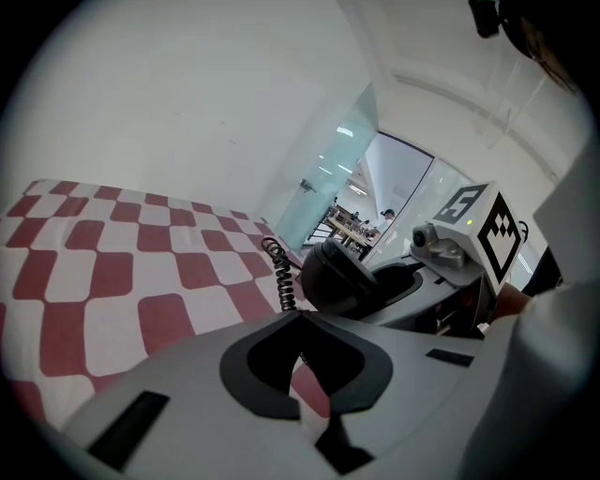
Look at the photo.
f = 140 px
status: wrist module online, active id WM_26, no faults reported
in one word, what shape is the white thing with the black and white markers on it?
cube
Which object has the greater depth, the surface at (223,215) or the spot located at (337,277)?
The surface at (223,215)
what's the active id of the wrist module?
the active id is WM_26.
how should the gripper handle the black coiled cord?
grip it gently and avoid stretching or snagging the coils.
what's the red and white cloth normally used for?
covering a table
